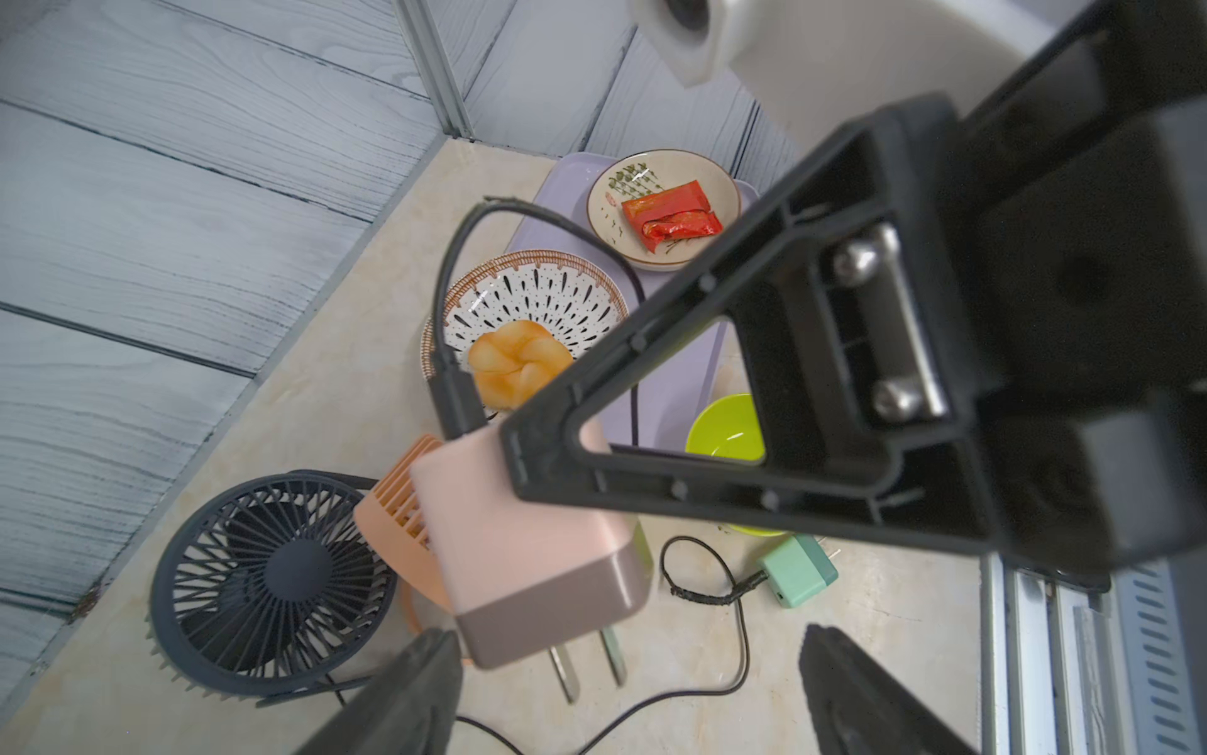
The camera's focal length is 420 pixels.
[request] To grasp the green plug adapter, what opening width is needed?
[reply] Roughly 1.9 inches.
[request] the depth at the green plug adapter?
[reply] That's 12.7 inches.
